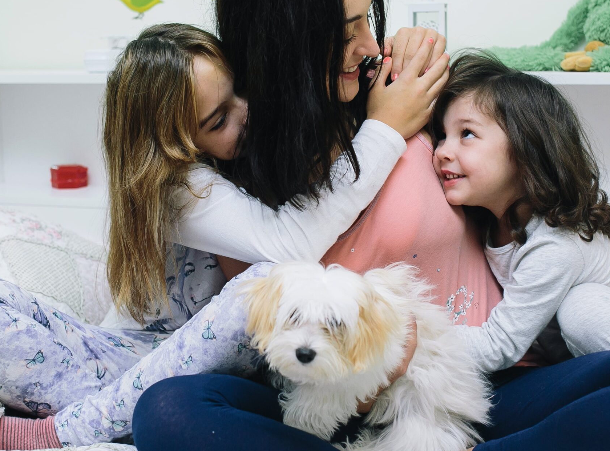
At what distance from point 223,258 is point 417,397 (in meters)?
0.42

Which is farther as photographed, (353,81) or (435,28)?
(435,28)

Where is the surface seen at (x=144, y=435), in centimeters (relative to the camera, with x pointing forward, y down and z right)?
(92, 26, -20)

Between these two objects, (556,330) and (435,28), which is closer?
(556,330)

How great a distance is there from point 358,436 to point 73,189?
4.21 feet

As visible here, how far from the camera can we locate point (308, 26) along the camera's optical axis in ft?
3.30

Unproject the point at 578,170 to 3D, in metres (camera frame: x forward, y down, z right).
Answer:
(1.10, -0.08, 0.41)

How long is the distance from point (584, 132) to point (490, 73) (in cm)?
31

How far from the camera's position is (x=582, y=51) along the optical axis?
1.55 m

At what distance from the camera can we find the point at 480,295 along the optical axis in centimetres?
114

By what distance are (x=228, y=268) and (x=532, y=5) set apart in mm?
941

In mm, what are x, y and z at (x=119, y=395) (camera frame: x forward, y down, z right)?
(1059, 239, -260)

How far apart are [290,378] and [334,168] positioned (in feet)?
1.07

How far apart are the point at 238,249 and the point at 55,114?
3.92 feet

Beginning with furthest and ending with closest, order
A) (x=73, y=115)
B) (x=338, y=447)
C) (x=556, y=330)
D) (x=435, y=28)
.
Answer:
(x=73, y=115) > (x=435, y=28) > (x=556, y=330) > (x=338, y=447)

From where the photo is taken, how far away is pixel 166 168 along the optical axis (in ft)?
3.44

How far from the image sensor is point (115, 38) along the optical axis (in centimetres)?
181

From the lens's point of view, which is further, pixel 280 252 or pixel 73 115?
pixel 73 115

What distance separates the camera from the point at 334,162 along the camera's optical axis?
108 centimetres

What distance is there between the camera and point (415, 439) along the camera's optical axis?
3.06ft

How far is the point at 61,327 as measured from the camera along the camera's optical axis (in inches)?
45.6

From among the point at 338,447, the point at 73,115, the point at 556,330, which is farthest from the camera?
the point at 73,115

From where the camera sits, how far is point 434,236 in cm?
109
